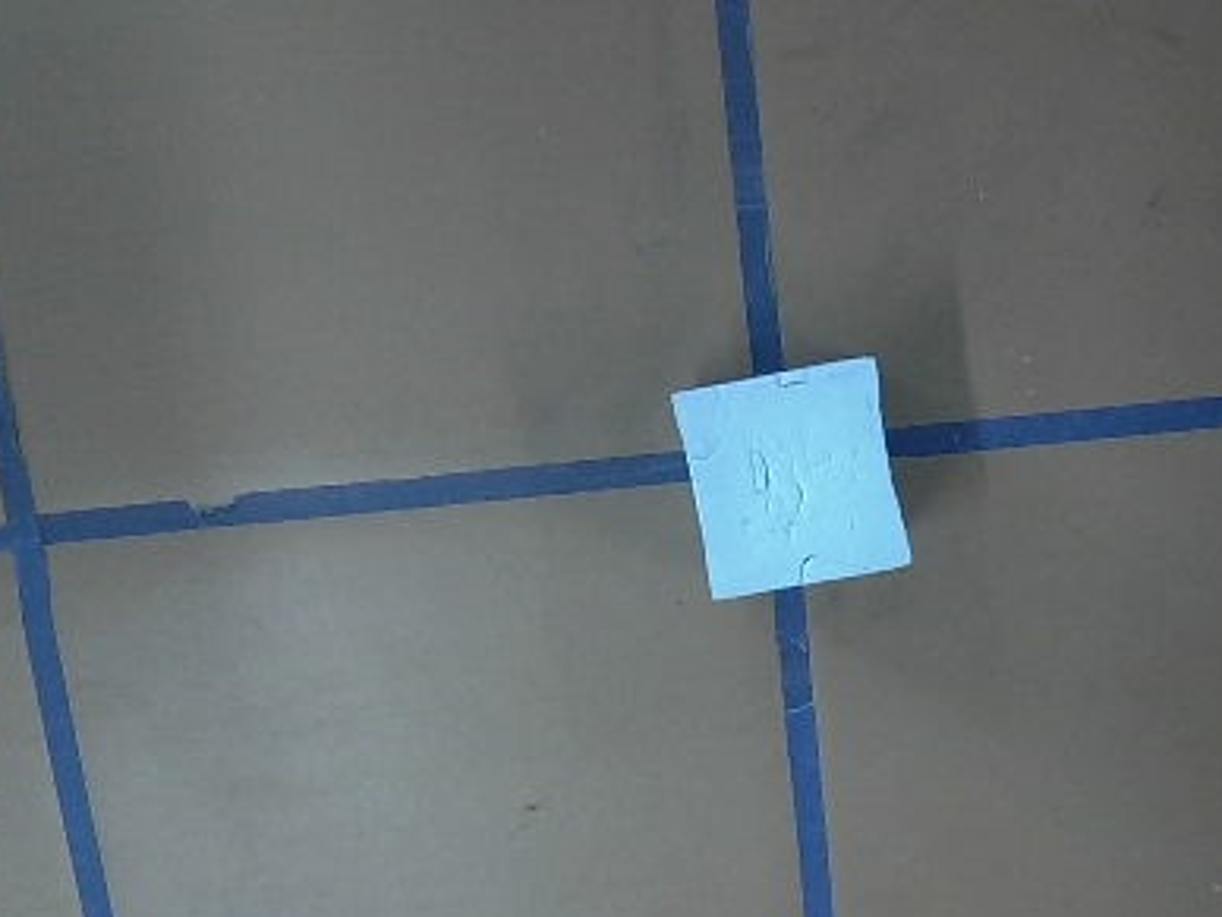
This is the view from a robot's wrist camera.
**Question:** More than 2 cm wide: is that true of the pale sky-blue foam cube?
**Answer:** yep

